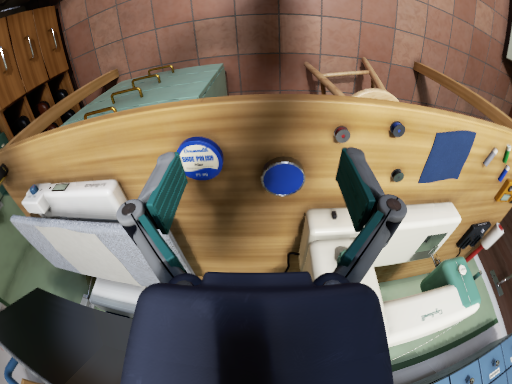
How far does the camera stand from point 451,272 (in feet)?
1.018

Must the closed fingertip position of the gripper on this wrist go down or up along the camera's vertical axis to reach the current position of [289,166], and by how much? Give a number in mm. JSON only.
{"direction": "up", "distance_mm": 22}

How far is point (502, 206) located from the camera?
1.411ft

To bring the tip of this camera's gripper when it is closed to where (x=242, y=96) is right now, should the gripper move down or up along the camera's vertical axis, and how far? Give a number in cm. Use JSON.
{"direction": "up", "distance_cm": 11.9}

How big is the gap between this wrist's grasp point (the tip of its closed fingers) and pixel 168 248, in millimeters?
76

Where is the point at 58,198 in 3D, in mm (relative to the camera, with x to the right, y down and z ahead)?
(-439, 14, 367)

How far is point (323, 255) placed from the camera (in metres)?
0.363

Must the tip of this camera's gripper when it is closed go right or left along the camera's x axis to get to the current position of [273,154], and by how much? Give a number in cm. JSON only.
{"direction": "right", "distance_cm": 2.5}

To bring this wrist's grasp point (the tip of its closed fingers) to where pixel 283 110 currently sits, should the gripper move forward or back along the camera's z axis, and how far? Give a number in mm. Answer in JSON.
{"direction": "forward", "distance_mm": 162}

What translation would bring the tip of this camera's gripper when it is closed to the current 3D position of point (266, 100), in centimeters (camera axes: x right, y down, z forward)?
(1.2, -10.7, 15.4)

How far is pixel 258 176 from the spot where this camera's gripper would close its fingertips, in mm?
245

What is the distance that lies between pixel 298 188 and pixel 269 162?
0.068 m

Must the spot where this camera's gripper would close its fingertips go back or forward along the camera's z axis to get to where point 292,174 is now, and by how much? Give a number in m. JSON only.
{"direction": "forward", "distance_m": 0.219}

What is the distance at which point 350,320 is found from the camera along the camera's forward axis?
46 mm

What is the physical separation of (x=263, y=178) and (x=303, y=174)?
64mm

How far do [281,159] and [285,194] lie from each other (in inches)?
2.73

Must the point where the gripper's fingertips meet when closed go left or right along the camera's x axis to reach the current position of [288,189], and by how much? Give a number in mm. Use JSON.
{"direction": "right", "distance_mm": 52}

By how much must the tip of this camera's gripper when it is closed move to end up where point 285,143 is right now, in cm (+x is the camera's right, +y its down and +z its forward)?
(4.2, -5.6, 19.9)

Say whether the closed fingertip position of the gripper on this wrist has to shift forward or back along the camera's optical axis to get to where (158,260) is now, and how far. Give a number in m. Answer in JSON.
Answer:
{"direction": "back", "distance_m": 0.056}

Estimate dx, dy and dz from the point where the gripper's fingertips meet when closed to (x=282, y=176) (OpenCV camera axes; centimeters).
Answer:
(3.9, -0.8, 22.2)
